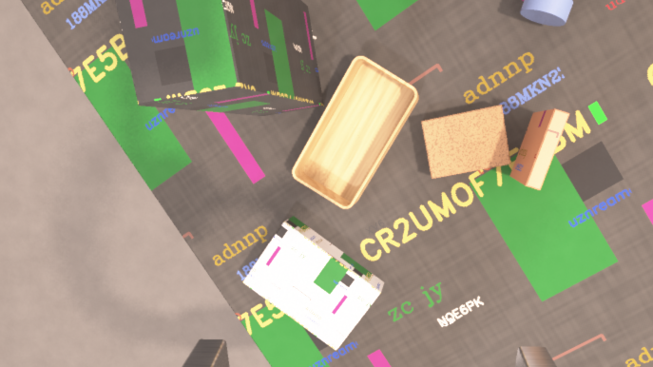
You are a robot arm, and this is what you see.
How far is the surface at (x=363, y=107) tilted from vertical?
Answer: 90 deg
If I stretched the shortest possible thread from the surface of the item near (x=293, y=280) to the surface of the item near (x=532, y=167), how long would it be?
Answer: 12.8 cm
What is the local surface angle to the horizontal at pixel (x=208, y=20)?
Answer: 0 deg
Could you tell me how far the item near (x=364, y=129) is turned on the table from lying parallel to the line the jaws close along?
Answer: 60 deg
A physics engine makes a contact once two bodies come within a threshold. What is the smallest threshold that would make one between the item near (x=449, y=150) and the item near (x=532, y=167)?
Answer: 0.6 cm
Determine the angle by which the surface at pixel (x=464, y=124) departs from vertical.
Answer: 90 deg
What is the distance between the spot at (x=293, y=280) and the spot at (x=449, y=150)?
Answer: 15.3 cm
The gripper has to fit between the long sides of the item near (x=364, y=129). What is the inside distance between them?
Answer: 4.8 cm
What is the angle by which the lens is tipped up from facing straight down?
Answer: 14 deg
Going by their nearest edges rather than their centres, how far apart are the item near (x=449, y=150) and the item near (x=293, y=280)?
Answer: 9.1 cm
